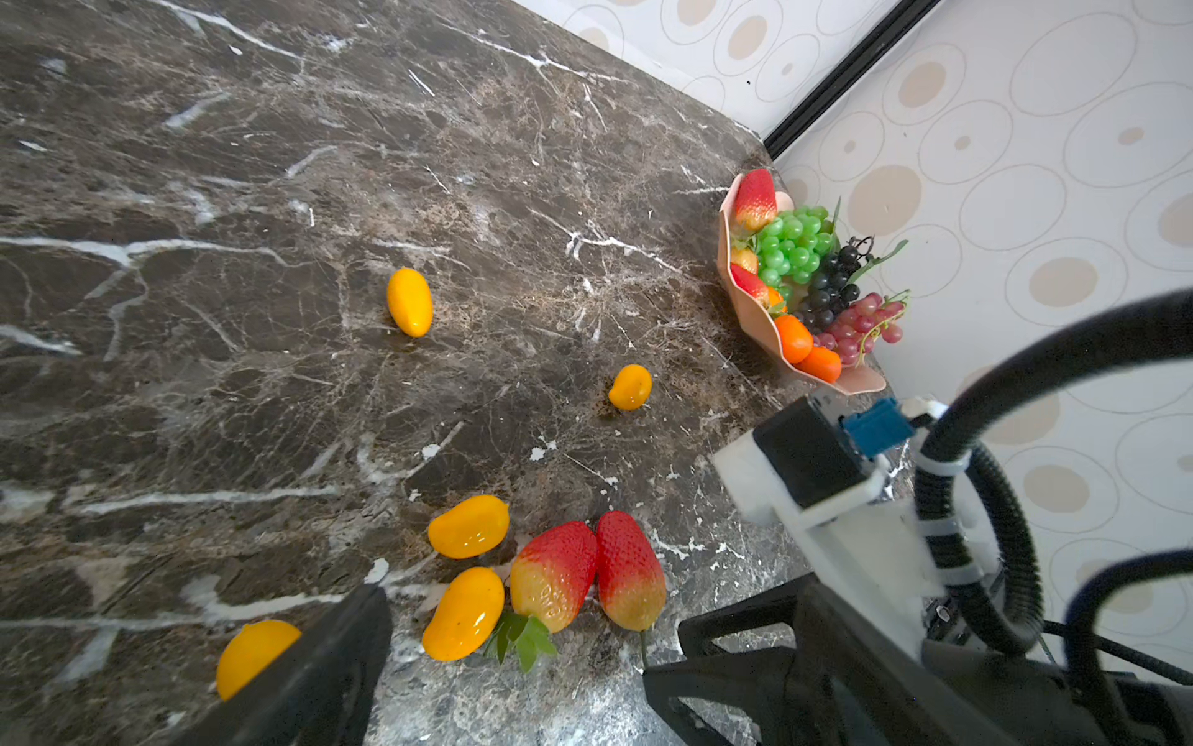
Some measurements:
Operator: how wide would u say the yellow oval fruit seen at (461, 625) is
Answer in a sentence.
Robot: The yellow oval fruit seen at (461, 625) measures 2.7 centimeters across.
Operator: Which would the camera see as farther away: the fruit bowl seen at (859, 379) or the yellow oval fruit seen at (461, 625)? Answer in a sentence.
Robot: When the fruit bowl seen at (859, 379) and the yellow oval fruit seen at (461, 625) are compared by camera distance, the farther is the fruit bowl.
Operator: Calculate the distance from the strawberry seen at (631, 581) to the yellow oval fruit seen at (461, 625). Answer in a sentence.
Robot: The vector from the strawberry seen at (631, 581) to the yellow oval fruit seen at (461, 625) has a length of 9.1 centimeters.
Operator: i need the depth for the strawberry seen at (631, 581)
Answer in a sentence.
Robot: Measured from the camera, the strawberry seen at (631, 581) is 23.0 centimeters away.
